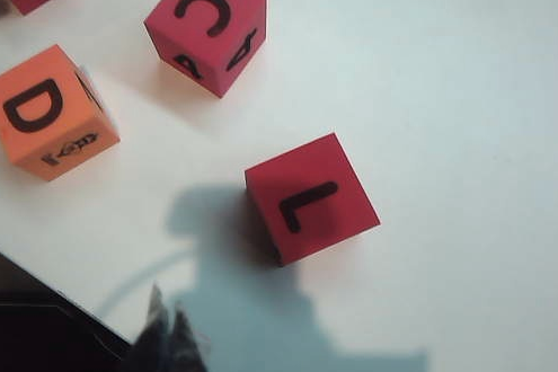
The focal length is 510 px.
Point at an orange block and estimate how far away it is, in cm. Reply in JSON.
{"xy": [51, 125], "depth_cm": 27.5}
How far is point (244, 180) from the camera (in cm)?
31.0
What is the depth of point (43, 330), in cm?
90.9
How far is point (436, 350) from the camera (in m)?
0.28
